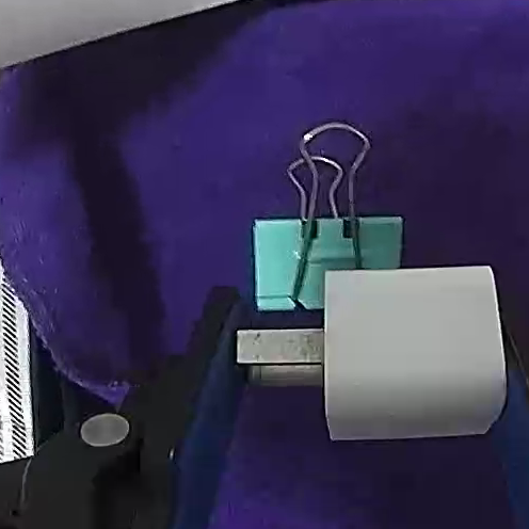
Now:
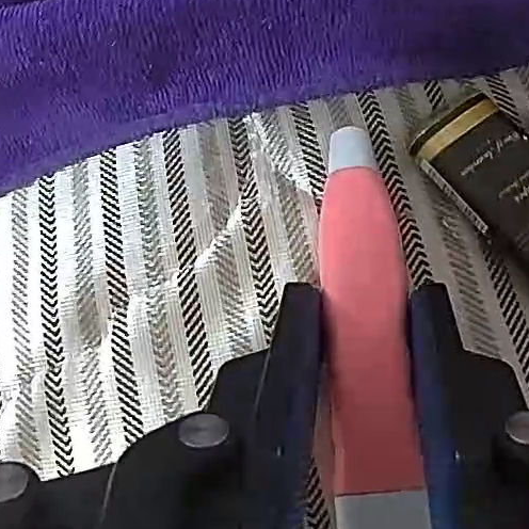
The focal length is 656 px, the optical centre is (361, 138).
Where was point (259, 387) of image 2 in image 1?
on the gripper
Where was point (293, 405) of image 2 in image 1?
on the gripper
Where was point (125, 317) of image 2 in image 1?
out of view
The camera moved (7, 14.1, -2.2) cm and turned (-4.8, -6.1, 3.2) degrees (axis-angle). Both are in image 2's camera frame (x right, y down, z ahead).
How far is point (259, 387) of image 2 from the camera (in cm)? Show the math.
In image 1: it moves with the camera, so can't triangulate
Estimated depth: about 9.1 cm
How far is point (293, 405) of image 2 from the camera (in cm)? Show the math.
In image 1: it moves with the camera, so can't triangulate
Estimated depth: about 8.7 cm
